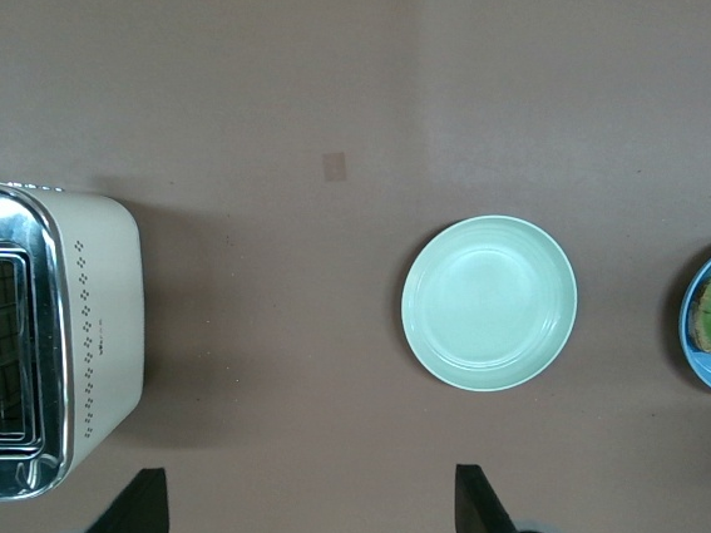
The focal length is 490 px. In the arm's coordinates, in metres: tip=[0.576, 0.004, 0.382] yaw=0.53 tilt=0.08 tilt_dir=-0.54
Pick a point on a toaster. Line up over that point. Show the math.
Toaster: at (42, 337)
Going straight down, the gripper lands at: (322, 295)
Error right in the picture ~ -0.208 m
Error up in the picture ~ 0.003 m
Picture right, in the arm's axes = (cos(yaw), sin(yaw)) = (cos(0.53), sin(0.53)) = (0.863, 0.506)
Picture up, in the arm's axes = (-sin(yaw), cos(yaw)) = (-0.506, 0.863)
Move = error right * picture right + error up * picture up = -0.208 * (0.863, 0.506) + 0.003 * (-0.506, 0.863) = (-0.181, -0.103) m
Target = tip + move = (0.576, 0.004) + (-0.181, -0.103) = (0.395, -0.099) m
Distance to move = sqrt((-0.181)**2 + (-0.103)**2) = 0.208 m
Lined up before moving (within 0.02 m)? 0.208 >= 0.02, so no
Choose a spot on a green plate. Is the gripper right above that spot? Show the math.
Green plate: at (489, 294)
Going straight down, the gripper lands at: (322, 295)
Error right in the picture ~ 0.190 m
Error up in the picture ~ -0.004 m
Picture right, in the arm's axes = (cos(yaw), sin(yaw)) = (cos(0.53), sin(0.53)) = (0.863, 0.506)
Picture up, in the arm's axes = (-sin(yaw), cos(yaw)) = (-0.506, 0.863)
Move = error right * picture right + error up * picture up = 0.190 * (0.863, 0.506) + (-0.004) * (-0.506, 0.863) = (0.166, 0.093) m
Target = tip + move = (0.576, 0.004) + (0.166, 0.093) = (0.742, 0.097) m
Distance to move = sqrt(0.166**2 + 0.093**2) = 0.190 m
Lined up (within 0.02 m)? 0.190 >= 0.02, so no
